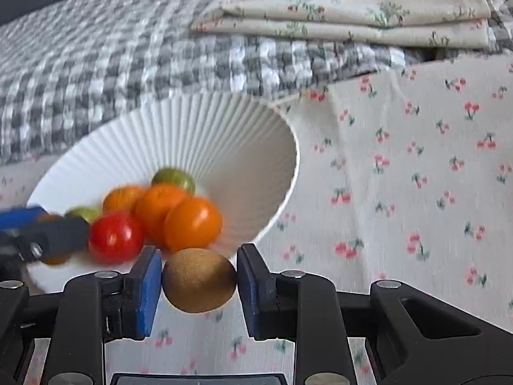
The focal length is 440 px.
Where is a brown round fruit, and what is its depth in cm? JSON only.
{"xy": [197, 275], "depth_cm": 12.8}
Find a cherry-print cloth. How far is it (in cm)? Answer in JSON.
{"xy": [475, 182], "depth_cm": 24.7}
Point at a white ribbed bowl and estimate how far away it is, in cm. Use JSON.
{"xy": [236, 145], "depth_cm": 33.5}
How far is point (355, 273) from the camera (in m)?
0.237
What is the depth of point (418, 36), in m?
0.350
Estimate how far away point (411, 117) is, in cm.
31.5
